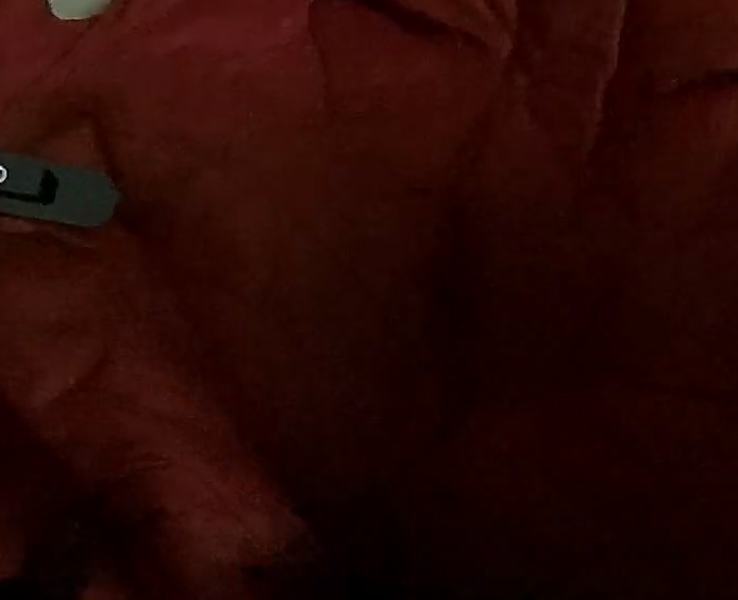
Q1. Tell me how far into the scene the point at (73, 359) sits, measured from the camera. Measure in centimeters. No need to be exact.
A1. 17 cm

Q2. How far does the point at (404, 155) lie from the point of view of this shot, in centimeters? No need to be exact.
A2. 21 cm

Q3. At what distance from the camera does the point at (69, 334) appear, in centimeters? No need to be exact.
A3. 17 cm

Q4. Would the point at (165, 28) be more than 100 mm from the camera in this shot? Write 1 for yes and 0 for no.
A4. 1

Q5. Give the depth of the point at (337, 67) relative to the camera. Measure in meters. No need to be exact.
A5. 0.24 m

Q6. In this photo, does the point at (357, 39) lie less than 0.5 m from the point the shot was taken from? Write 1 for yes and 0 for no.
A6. 1

